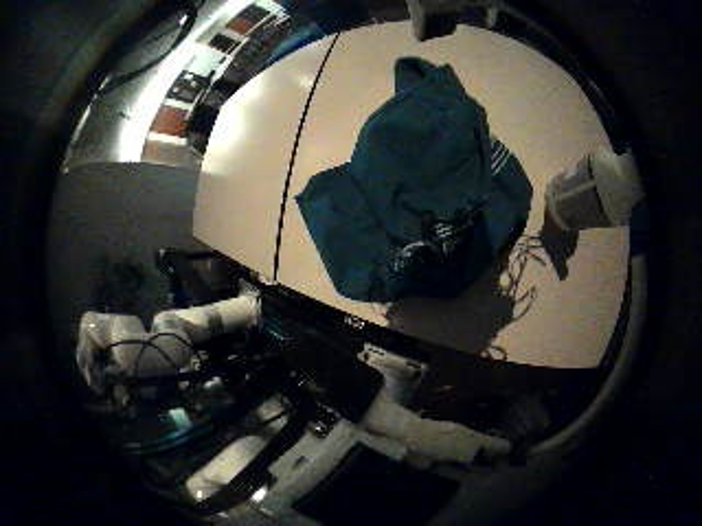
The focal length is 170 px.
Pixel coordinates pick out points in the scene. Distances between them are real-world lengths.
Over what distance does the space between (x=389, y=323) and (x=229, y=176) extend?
2.219 feet

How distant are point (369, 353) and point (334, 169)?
359mm

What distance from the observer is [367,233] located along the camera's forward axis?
234 mm

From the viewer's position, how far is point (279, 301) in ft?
1.47

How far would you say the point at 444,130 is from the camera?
16.3cm

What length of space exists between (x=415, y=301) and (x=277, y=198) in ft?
1.15

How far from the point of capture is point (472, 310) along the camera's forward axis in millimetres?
195

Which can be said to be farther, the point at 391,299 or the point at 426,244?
the point at 391,299

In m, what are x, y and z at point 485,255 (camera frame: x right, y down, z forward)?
(0.156, -0.004, 0.157)

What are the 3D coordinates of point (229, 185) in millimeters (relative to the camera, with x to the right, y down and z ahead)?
(-423, -260, 472)

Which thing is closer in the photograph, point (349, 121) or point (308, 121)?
point (349, 121)

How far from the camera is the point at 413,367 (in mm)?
273

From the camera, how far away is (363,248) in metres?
0.23

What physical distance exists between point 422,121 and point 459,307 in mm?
266

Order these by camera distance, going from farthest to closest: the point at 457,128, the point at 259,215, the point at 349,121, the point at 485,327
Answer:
the point at 259,215 > the point at 349,121 > the point at 485,327 > the point at 457,128

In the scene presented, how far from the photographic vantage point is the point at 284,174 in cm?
33.6

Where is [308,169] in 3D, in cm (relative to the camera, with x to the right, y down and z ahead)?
(-8.4, -18.1, 30.5)

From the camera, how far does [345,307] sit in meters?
0.29

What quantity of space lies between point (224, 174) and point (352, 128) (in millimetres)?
545

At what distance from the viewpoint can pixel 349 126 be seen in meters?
0.26

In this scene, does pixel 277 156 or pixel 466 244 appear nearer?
pixel 466 244

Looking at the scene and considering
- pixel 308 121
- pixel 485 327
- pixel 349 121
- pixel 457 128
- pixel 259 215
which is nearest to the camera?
pixel 457 128

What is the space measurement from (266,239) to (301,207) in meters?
0.14
